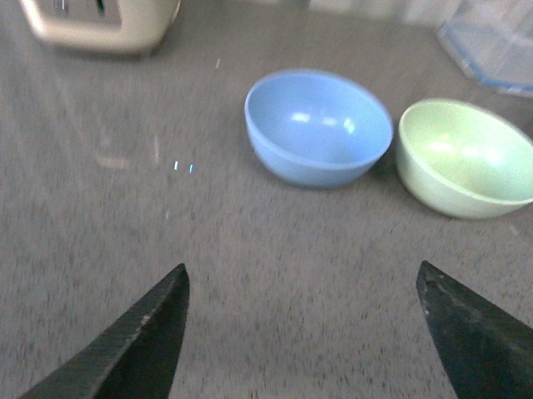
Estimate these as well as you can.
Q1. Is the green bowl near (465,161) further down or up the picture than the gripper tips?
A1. up

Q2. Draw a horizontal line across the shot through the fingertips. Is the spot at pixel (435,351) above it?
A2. no

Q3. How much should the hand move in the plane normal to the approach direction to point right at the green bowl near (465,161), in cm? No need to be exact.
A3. 21 right, 7 down

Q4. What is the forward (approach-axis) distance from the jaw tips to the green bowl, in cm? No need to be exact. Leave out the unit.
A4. 26

